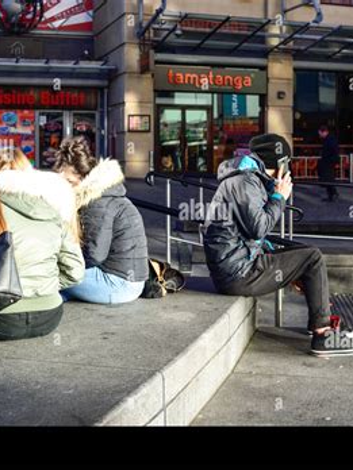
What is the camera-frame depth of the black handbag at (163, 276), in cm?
562.9
